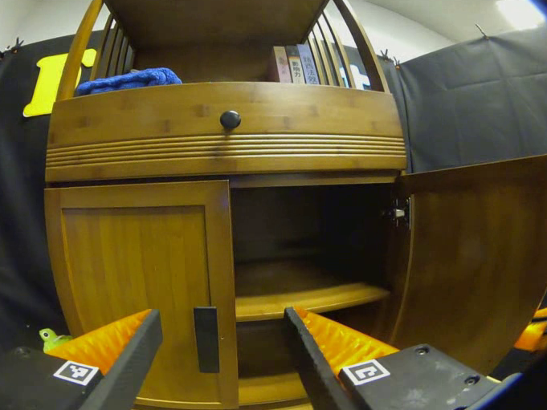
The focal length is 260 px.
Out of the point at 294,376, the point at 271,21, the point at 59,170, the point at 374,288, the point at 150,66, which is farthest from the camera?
the point at 150,66

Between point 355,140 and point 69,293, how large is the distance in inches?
19.65

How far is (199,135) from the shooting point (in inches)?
12.36

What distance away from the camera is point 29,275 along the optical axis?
56.4cm

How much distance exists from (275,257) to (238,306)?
0.320 metres

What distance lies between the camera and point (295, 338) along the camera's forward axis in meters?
0.122

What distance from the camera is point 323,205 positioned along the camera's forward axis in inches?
27.79

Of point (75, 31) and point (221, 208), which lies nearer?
point (221, 208)

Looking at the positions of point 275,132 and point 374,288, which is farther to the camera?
point 374,288

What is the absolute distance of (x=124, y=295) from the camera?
301 millimetres

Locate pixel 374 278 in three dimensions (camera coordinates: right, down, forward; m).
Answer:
(0.193, 0.152, 0.435)

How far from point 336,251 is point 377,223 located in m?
0.214

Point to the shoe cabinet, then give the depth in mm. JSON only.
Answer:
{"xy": [223, 140], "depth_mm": 319}

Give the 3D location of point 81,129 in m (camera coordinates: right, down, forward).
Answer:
(-0.270, -0.123, 0.277)

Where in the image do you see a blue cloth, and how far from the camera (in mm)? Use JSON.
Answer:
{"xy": [127, 79], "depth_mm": 328}

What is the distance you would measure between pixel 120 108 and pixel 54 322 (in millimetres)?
961

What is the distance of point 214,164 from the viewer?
31.6 centimetres

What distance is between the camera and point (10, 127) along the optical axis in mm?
502

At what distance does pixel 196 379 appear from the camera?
330mm
